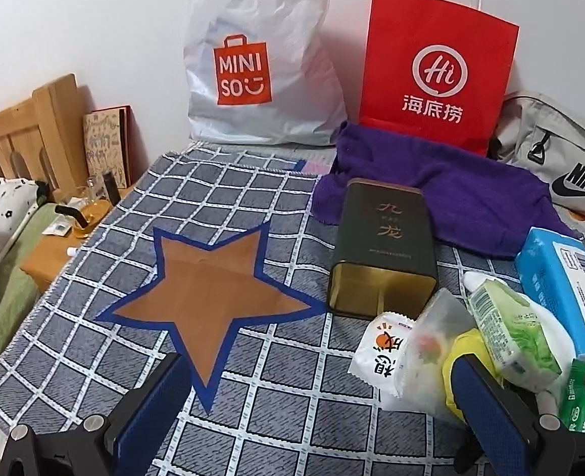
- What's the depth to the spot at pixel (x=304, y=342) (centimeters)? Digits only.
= 23.1
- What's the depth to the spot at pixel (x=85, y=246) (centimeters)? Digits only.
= 29.2
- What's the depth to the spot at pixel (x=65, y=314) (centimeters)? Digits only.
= 23.0
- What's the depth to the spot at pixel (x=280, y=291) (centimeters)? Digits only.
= 26.7
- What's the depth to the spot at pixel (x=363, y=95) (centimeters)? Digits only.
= 45.2
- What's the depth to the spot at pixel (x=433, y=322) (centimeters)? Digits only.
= 19.6
